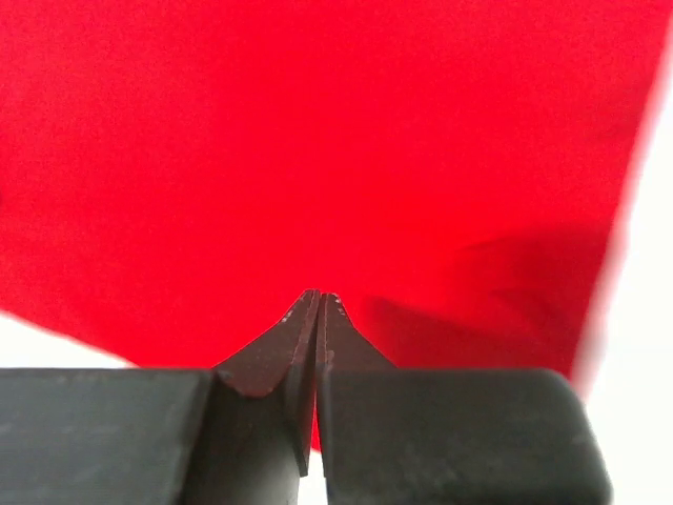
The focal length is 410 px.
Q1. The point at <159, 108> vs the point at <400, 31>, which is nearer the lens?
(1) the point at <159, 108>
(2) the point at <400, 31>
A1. 2

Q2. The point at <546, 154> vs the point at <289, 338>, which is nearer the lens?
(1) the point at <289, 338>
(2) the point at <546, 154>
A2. 1

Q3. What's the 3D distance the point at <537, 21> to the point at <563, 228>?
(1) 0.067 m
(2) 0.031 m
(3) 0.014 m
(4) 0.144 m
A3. 1

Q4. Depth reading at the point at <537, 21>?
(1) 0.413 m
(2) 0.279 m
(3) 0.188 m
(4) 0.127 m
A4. 4

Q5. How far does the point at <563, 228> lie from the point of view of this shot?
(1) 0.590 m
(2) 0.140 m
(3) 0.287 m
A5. 2

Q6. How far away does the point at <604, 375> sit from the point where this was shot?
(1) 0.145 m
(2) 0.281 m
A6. 1

